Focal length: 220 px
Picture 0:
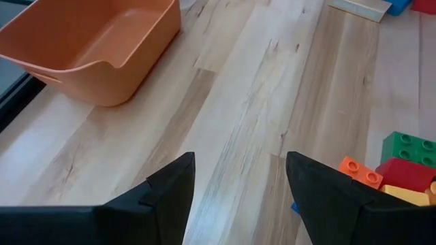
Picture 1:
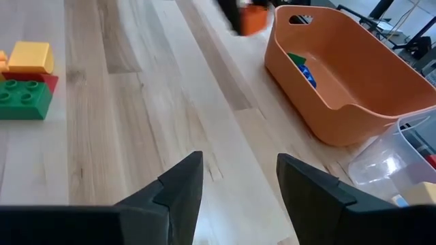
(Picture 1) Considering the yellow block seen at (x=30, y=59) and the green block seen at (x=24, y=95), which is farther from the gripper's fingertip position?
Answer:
yellow block
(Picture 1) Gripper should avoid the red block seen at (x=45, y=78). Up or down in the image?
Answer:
down
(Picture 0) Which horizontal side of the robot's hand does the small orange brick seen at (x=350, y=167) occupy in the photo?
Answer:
right
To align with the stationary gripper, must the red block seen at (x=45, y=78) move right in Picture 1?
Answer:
Yes
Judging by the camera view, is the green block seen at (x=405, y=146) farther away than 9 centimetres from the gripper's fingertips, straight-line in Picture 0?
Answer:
Yes
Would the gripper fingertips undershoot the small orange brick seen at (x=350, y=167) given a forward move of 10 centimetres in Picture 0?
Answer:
No
